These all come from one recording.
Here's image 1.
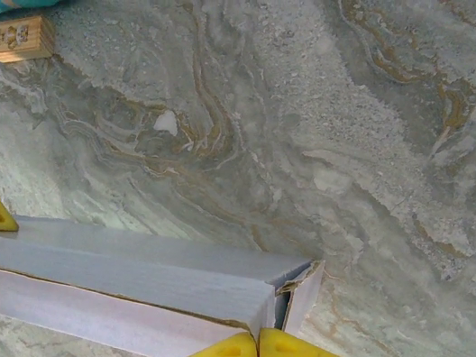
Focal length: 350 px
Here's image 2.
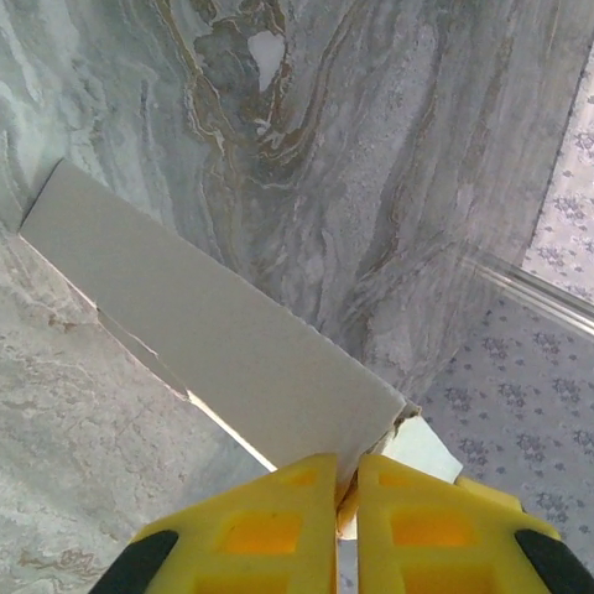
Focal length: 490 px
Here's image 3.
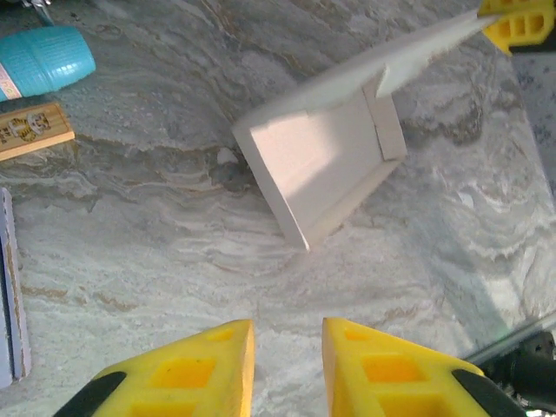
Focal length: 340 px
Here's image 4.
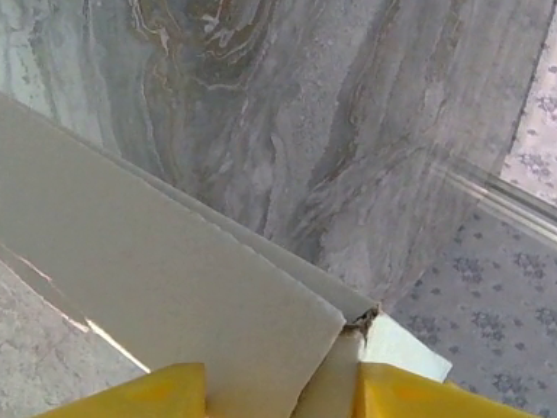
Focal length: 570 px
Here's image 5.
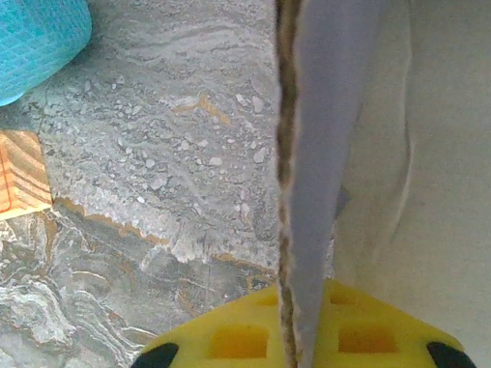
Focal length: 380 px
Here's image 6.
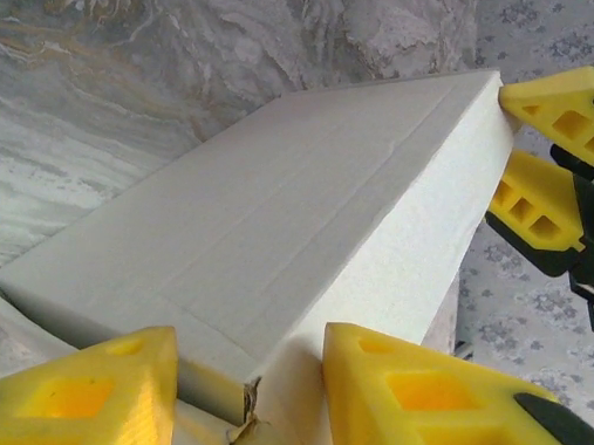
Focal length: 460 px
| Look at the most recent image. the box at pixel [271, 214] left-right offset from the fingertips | 0.3 inches to the right |
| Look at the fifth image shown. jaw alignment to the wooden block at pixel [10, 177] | 3.9 inches to the left and 0.5 inches up |
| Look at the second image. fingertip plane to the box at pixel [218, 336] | 0.9 inches |
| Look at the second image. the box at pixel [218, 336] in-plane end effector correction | 1.0 inches to the left and 0.8 inches up |
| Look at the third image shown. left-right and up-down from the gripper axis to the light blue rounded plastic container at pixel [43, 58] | 7.2 inches to the left and 2.5 inches up |
